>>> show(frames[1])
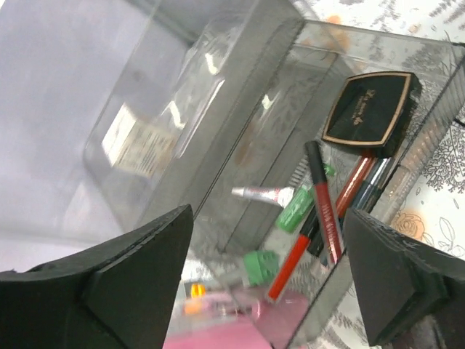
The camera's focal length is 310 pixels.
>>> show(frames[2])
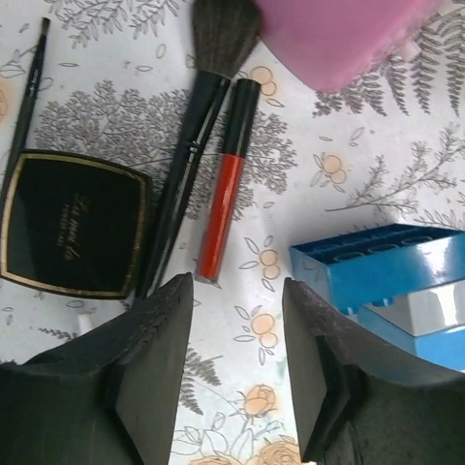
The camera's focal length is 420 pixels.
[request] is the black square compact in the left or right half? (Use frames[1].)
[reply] right
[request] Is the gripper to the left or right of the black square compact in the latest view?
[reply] right
